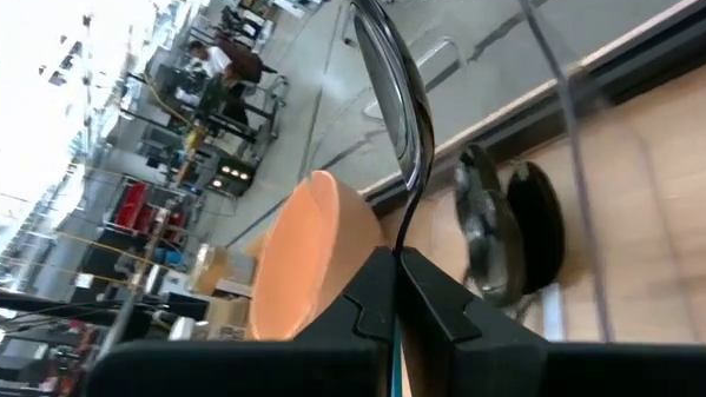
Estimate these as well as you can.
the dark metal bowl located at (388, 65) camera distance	10.0 cm
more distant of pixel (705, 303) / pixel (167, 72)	Pixel (167, 72)
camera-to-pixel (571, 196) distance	20.3 cm
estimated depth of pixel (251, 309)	34.6 cm
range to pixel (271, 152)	454.0 cm
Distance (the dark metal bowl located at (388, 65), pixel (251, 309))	29.8 cm
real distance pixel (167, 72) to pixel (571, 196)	454.0 cm
